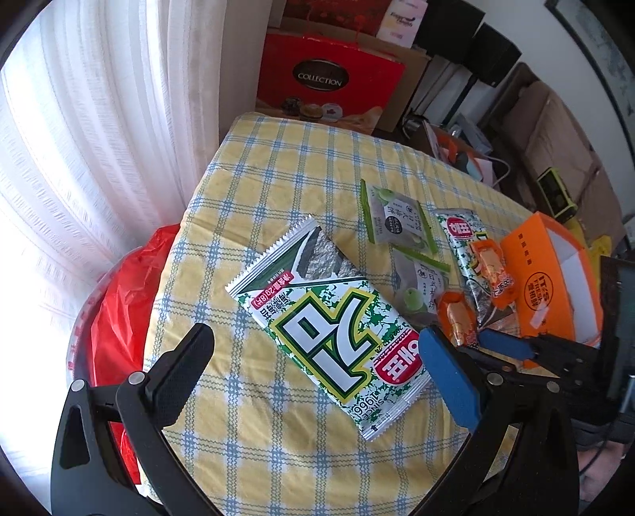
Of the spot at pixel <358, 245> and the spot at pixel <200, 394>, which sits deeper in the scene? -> I think the spot at pixel <358, 245>.
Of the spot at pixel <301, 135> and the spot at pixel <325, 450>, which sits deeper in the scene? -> I think the spot at pixel <301, 135>.
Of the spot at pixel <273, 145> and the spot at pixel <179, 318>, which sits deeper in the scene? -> I think the spot at pixel <273, 145>.
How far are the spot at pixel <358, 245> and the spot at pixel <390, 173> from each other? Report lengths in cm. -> Around 10.9 centimeters.
